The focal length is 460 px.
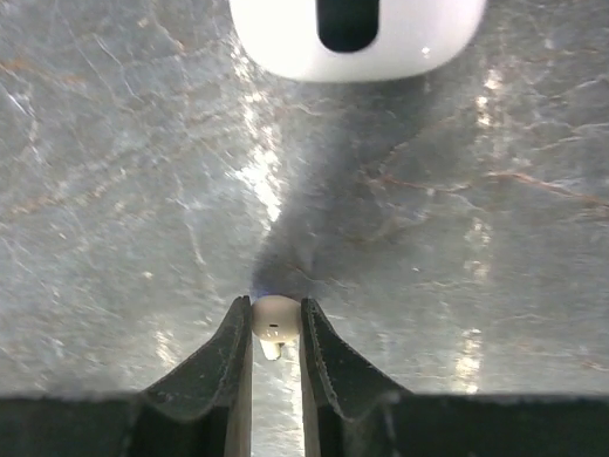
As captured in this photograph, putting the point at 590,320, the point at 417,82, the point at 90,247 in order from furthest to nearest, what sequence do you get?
1. the point at 90,247
2. the point at 590,320
3. the point at 417,82

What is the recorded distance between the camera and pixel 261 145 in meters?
0.13

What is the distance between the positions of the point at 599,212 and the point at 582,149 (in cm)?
1.9

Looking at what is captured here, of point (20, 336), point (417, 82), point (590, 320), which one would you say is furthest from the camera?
point (20, 336)

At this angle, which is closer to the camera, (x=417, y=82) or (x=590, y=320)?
(x=417, y=82)

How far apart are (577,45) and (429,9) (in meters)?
0.04

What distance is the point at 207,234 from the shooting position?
0.15 metres

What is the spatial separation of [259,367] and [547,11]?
141 millimetres

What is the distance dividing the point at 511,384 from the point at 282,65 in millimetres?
128

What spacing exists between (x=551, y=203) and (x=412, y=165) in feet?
0.12

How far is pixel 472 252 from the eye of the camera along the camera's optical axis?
0.443 ft

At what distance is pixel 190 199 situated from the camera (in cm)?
14.4

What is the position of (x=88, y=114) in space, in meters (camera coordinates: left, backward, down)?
(0.065, -0.136, -0.034)

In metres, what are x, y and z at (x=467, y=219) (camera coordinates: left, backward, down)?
(-0.046, -0.131, -0.002)

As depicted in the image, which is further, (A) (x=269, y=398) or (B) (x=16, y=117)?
(A) (x=269, y=398)

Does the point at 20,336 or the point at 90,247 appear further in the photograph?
the point at 20,336

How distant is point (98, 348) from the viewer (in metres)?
0.18

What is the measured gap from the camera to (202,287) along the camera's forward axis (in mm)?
160

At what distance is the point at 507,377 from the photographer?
15.4cm

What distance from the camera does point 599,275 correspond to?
0.13 m

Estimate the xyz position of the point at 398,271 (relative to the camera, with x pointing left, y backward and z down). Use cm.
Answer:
(-2.9, -14.2, 1.3)

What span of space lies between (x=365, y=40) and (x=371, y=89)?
0.03 metres

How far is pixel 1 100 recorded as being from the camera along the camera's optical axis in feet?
0.46
